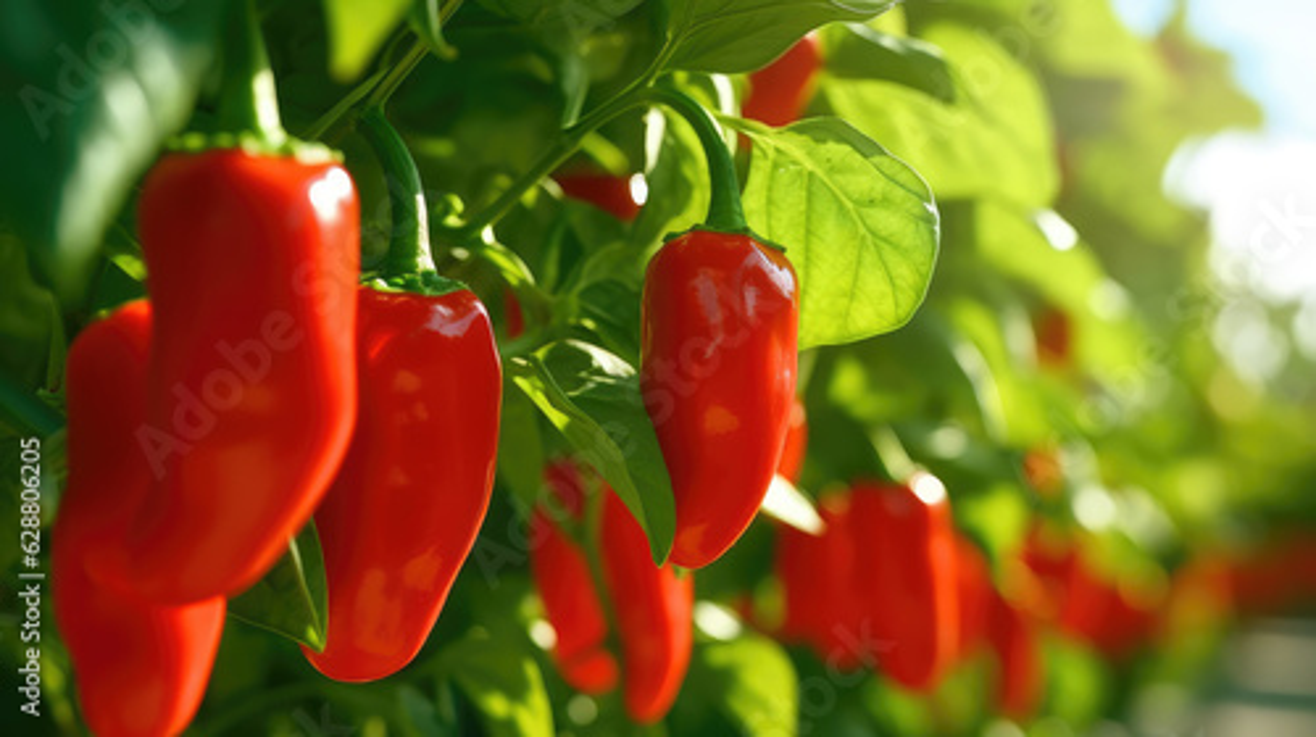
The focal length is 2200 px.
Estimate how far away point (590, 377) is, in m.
0.623
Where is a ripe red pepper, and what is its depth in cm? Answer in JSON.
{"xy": [243, 367], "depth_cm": 47.4}
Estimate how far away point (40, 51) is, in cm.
44.5
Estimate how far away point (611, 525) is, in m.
0.784
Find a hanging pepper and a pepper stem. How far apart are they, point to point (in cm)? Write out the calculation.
Hanging pepper: pixel (409, 446), depth ≈ 53.9 cm
Pepper stem: pixel (404, 211), depth ≈ 56.7 cm
Gap in the image plane ≈ 6.0 cm
Depth gap = 56.7 - 53.9 = 2.8 cm
Straight-line distance = √(gap in the image plane² + depth gap²) = √(6.0² + 2.8²) = 6.6 cm
